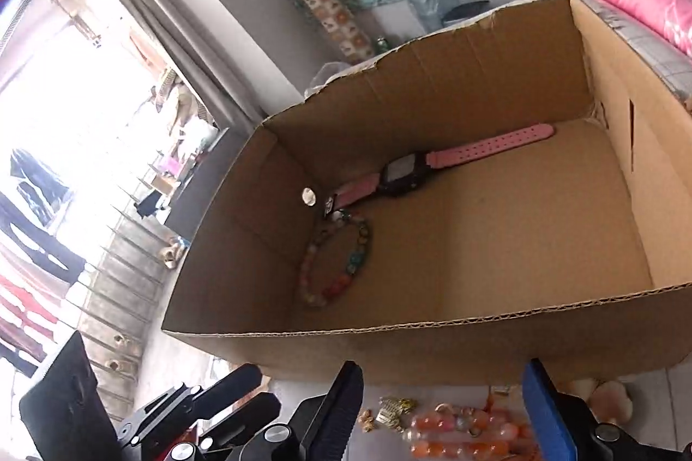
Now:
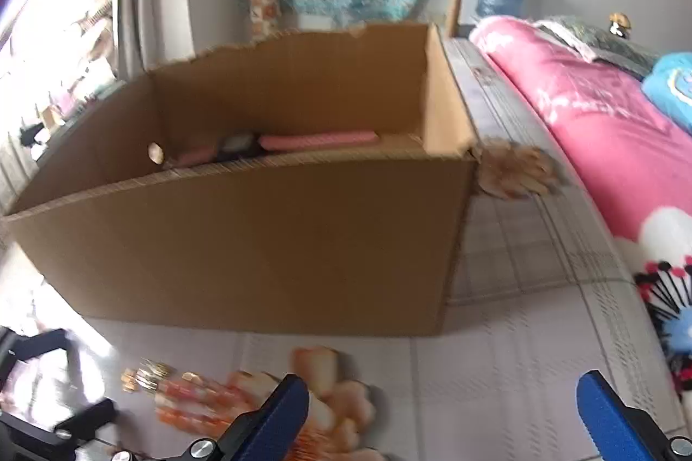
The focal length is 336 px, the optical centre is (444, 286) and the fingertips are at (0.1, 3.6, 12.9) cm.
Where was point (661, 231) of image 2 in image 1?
out of view
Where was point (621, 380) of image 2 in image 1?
out of view
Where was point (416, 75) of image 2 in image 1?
[574, 53]
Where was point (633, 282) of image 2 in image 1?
out of view
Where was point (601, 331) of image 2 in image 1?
out of view
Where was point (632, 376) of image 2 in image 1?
out of view
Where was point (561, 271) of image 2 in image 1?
out of view
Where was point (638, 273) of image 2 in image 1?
out of view
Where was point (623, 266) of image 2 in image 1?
out of view
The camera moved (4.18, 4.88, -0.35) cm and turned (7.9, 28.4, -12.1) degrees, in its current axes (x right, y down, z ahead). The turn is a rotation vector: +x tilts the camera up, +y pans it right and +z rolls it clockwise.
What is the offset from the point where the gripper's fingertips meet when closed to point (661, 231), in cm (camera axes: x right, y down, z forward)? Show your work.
Same point in image 1: out of view, so can't triangulate
Depth ≈ 22.1 cm
Right of the camera ≈ 17.0 cm
Down from the camera ≈ -4.3 cm
Offset = (right, down, depth) − fingertips = (17.0, -4.3, 22.1) − (0.1, 3.6, 12.9) = (16.9, -7.9, 9.2) cm
Between the fingers? no
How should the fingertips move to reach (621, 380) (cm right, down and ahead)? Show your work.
Same point in image 1: out of view, so can't triangulate
Depth ≈ 15.3 cm
Right of the camera ≈ 9.2 cm
Down from the camera ≈ 4.9 cm
Offset = (right, down, depth) − fingertips = (9.2, 4.9, 15.3) − (0.1, 3.6, 12.9) = (9.1, 1.3, 2.4) cm
Between the fingers? no
